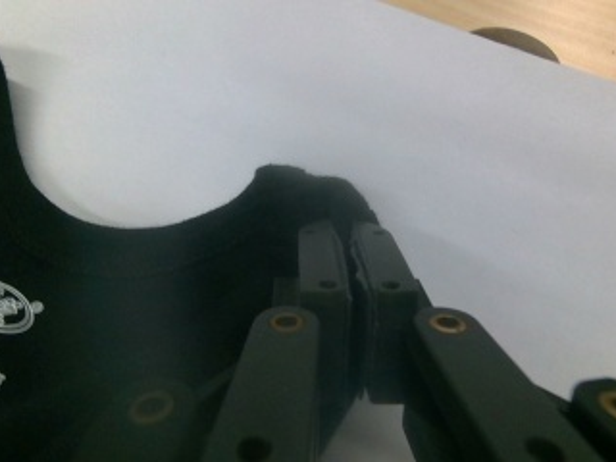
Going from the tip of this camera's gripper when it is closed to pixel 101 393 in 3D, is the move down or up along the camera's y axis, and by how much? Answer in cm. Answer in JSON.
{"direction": "down", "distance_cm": 2.8}

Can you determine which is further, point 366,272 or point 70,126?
point 70,126

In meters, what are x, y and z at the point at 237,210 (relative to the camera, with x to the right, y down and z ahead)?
(-0.020, -0.006, 0.117)

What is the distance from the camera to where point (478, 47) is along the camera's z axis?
0.17 m

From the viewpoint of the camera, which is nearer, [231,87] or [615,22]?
[231,87]

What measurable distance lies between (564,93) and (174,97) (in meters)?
0.15

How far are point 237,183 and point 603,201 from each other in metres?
0.12

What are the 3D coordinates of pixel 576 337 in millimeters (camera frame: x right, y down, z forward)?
(76, 30, 119)

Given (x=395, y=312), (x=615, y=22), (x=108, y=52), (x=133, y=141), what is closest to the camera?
(x=395, y=312)

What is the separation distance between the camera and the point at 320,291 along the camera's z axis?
0.08m

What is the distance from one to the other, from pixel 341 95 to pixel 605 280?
4.24 inches

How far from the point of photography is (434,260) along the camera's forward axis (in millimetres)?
129

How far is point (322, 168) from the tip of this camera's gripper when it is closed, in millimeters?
42

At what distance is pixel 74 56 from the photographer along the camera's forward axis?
16.8 cm

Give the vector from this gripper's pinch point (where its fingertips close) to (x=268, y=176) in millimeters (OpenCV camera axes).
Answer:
(-20, -23, 15)

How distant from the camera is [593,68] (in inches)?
7.86

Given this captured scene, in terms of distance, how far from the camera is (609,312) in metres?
0.12

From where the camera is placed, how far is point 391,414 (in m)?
0.09

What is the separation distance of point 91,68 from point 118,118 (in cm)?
3.1

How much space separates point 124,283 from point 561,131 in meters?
0.16

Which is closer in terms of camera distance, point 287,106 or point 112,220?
point 112,220

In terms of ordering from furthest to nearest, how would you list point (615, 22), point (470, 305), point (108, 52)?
point (615, 22)
point (108, 52)
point (470, 305)

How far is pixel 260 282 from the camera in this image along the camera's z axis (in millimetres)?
107

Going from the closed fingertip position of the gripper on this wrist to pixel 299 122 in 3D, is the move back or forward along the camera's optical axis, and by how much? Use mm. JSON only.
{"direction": "forward", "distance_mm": 41}

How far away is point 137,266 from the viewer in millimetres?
103

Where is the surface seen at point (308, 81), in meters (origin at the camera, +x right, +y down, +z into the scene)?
(0.000, -0.058, 0.164)

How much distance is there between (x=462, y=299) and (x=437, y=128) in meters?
0.07
